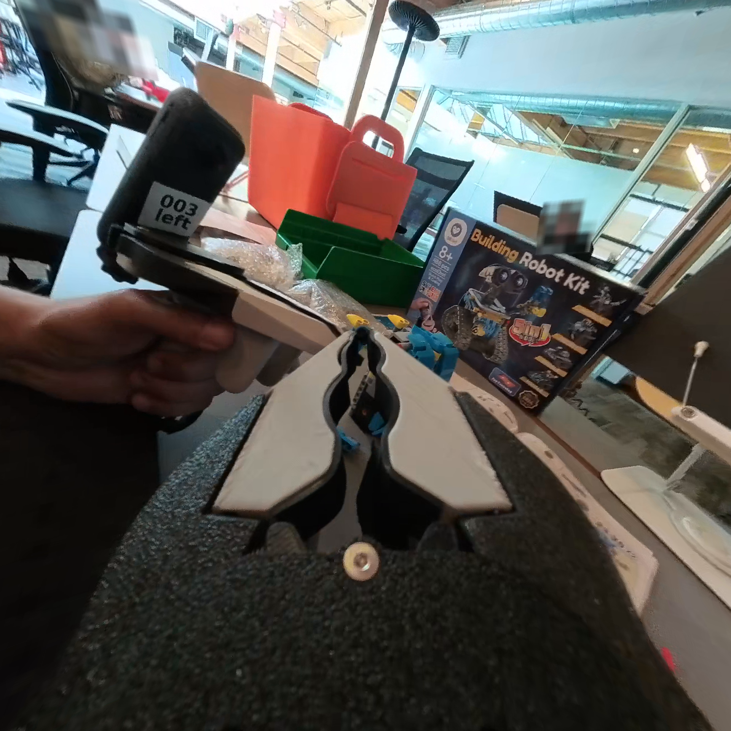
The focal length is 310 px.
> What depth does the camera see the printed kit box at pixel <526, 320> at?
Around 19.0 in.
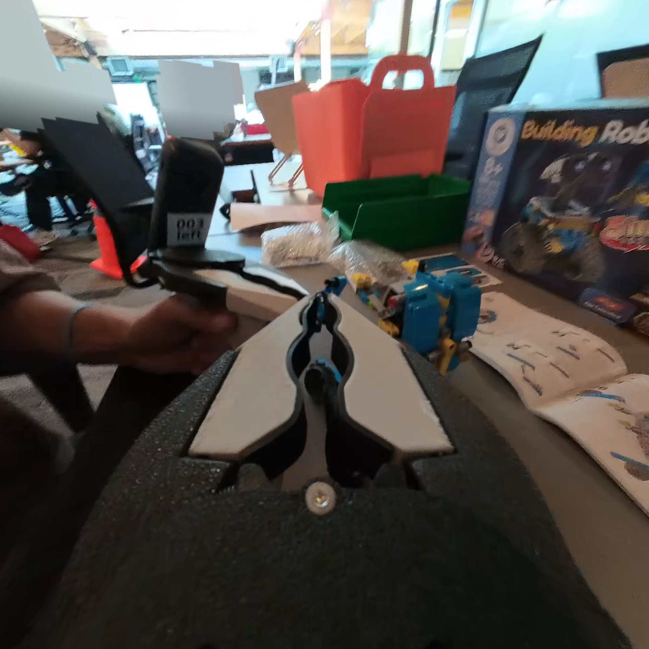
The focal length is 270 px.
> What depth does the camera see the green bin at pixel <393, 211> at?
Around 19.3 in.
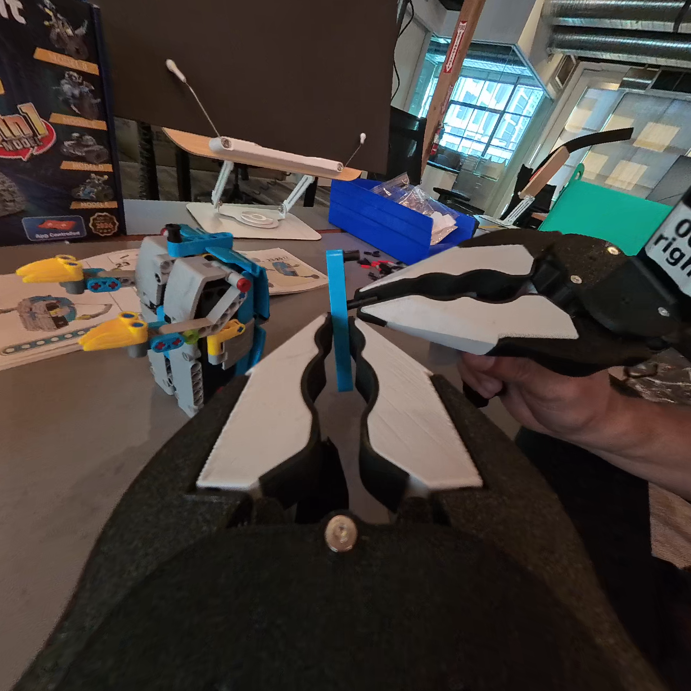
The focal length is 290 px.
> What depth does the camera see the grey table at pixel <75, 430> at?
Around 7.2 in.
